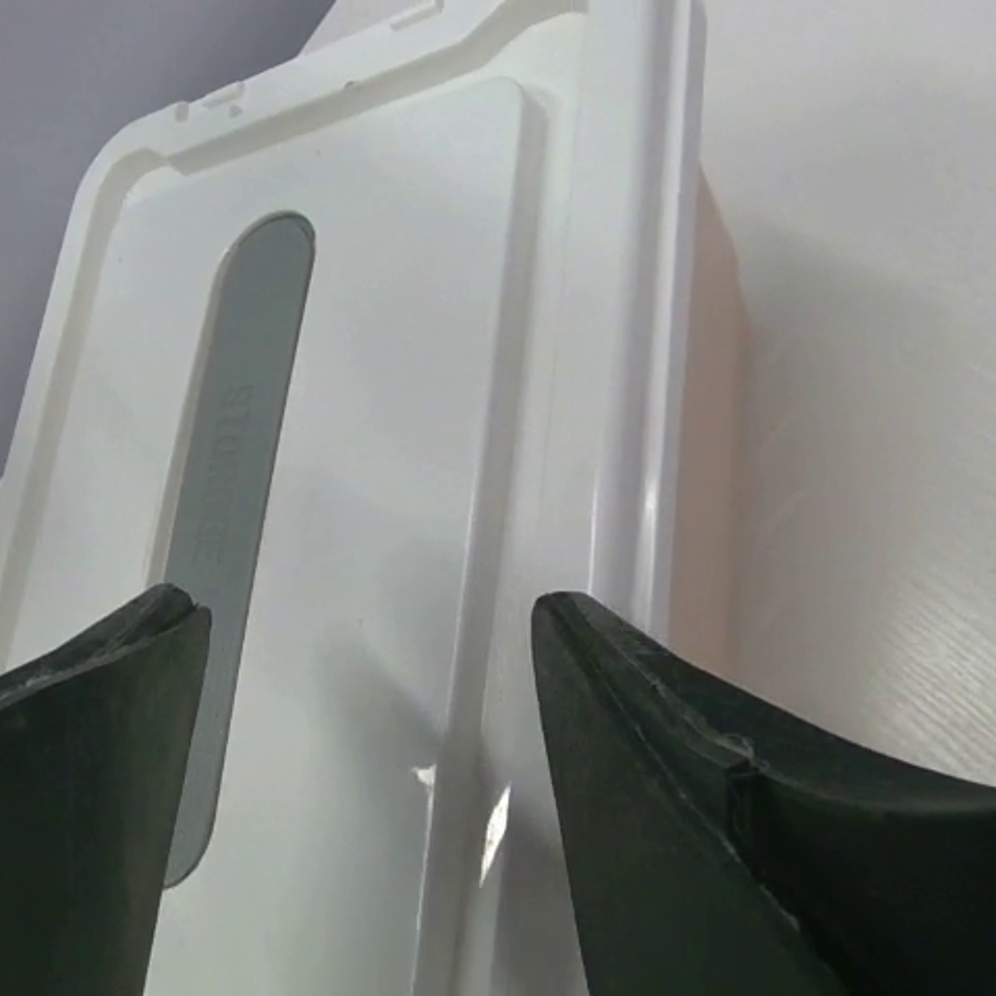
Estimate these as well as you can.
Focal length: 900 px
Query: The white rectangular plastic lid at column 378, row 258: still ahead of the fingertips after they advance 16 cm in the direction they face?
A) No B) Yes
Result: A)
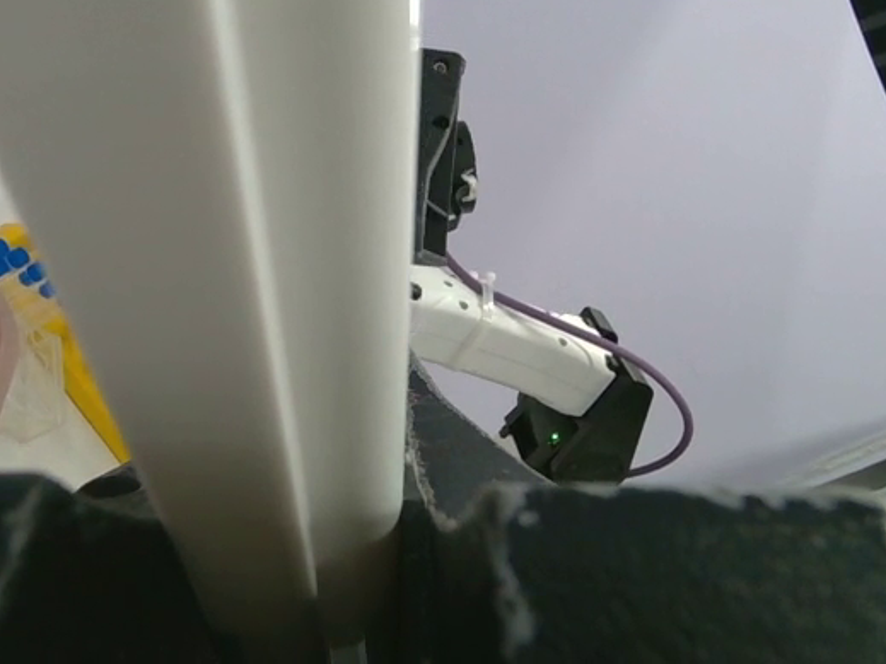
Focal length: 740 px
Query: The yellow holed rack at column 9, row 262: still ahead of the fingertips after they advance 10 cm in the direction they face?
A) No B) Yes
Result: B)
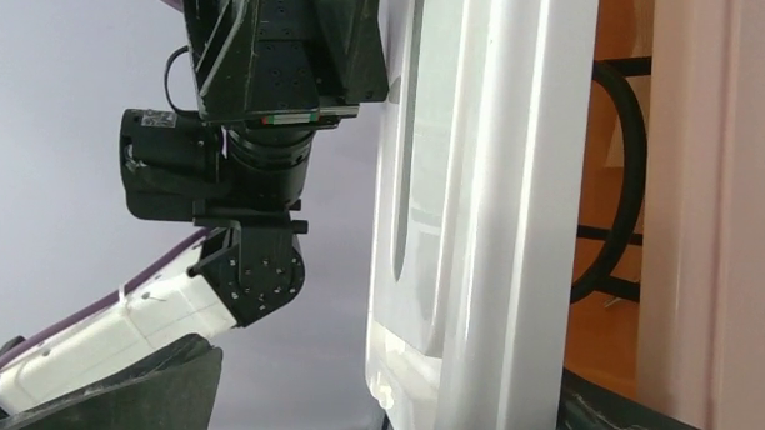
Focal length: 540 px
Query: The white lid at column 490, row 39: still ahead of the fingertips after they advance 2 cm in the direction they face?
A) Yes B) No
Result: B)
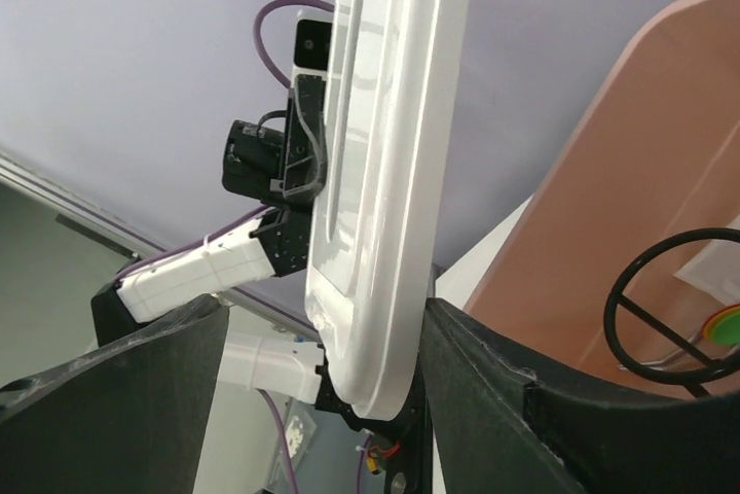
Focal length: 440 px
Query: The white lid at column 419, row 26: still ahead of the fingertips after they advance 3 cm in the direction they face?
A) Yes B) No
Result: A)
